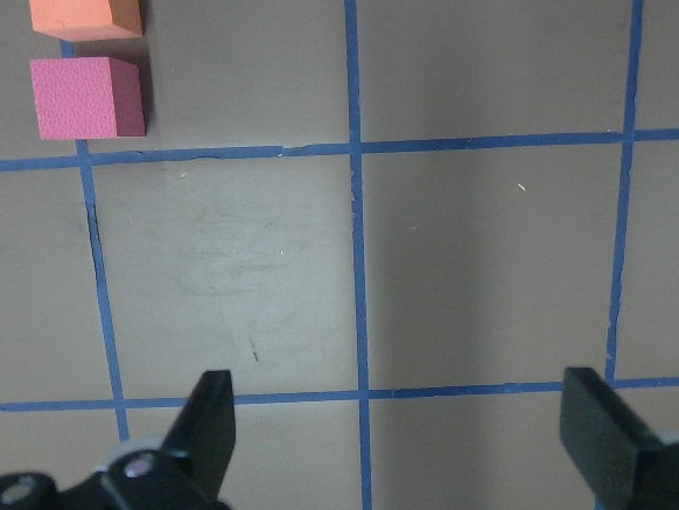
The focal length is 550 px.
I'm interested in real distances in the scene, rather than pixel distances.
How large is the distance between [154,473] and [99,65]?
1.285ft

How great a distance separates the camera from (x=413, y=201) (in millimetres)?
489

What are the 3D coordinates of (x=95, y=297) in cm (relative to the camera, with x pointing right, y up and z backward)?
(-22.9, -3.9, -51.9)

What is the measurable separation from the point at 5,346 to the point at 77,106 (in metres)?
0.260

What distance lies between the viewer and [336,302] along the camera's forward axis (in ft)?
1.688

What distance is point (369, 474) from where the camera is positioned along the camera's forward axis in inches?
21.96

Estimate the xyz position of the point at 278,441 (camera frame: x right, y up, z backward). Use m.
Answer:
(-0.061, -0.187, -0.552)

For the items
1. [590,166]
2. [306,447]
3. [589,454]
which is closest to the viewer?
[589,454]

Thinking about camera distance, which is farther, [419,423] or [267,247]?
[419,423]

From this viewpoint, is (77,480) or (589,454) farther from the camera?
(77,480)

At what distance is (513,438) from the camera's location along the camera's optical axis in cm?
54.3

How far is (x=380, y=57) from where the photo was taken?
0.460 meters

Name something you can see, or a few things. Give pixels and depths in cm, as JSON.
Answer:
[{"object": "pinkish-red", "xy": [86, 97], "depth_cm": 41.9}]

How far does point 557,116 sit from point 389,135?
147 mm

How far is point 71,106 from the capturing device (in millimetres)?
420

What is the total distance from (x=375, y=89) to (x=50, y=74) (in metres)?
0.254

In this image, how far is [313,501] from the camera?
1.860ft

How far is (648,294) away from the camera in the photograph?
0.504m
